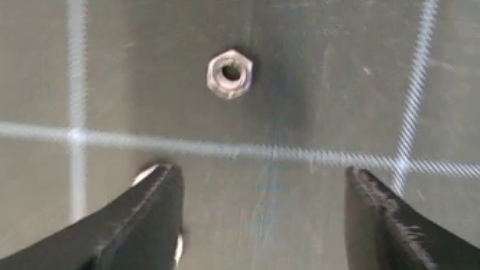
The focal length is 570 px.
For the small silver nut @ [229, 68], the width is 0.6 in.
